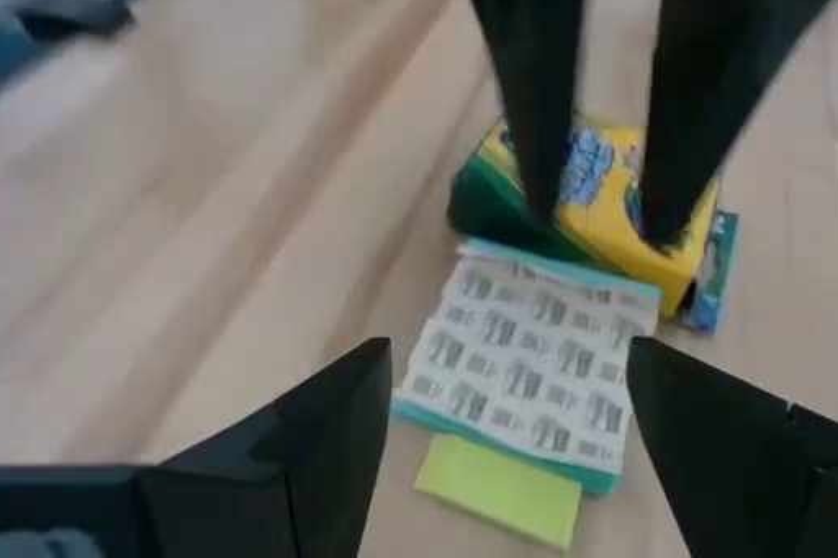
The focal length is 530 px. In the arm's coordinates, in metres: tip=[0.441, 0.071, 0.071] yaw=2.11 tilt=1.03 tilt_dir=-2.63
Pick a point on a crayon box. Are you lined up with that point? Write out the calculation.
Crayon box: at (603, 190)
Going straight down, the gripper lands at: (481, 472)
Error right in the picture ≈ 0.048 m
Error up in the picture ≈ 0.098 m
Picture right, in the arm's axes = (cos(yaw), sin(yaw)) = (cos(2.11), sin(2.11)) = (-0.513, 0.858)
Picture up, in the arm's axes = (-sin(yaw), cos(yaw)) = (-0.858, -0.513)
Move = error right × picture right + error up × picture up = 0.048 × (-0.513, 0.858) + 0.098 × (-0.858, -0.513) = (-0.109, -0.009) m
Goal = tip + move = (0.441, 0.071) + (-0.109, -0.009) = (0.332, 0.062) m
Distance to move = √((-0.109)² + (-0.009)²) = 0.109 m
Lined up (within 0.02 m)? 0.109 ≥ 0.02, so no
